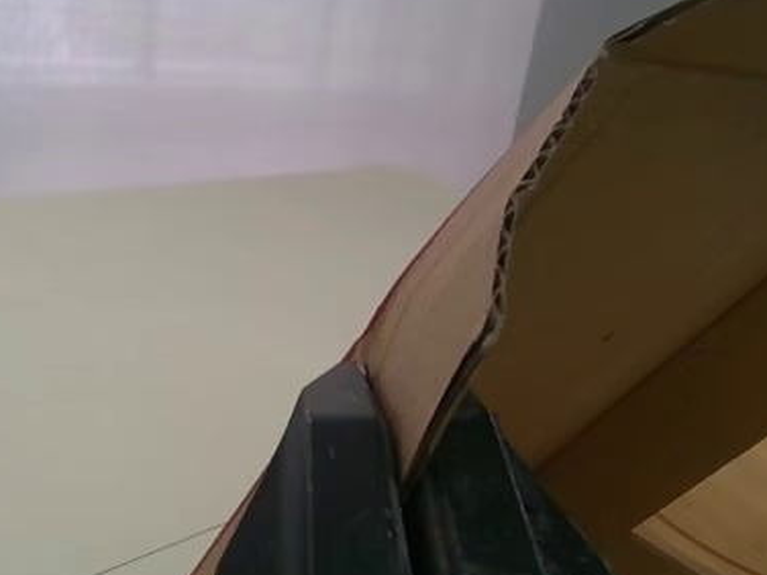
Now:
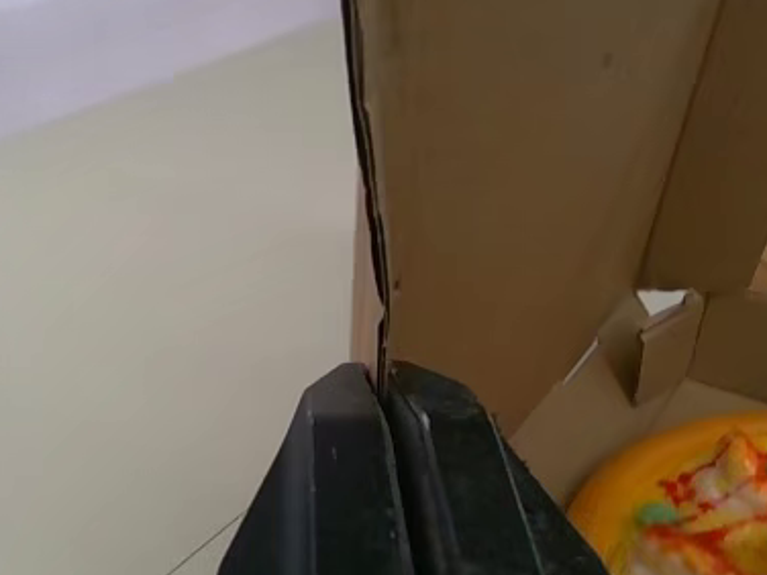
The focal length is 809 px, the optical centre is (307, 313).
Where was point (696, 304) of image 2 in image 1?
hidden
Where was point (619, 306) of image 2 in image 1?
hidden
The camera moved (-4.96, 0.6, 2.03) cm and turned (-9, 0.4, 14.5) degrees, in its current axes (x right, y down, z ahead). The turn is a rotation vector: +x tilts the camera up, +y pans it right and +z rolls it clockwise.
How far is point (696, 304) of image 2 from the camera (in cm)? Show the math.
In image 1: hidden, so can't triangulate
Estimated depth ≈ 27.6 cm
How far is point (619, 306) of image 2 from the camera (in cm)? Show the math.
In image 1: hidden, so can't triangulate
Estimated depth ≈ 28.4 cm
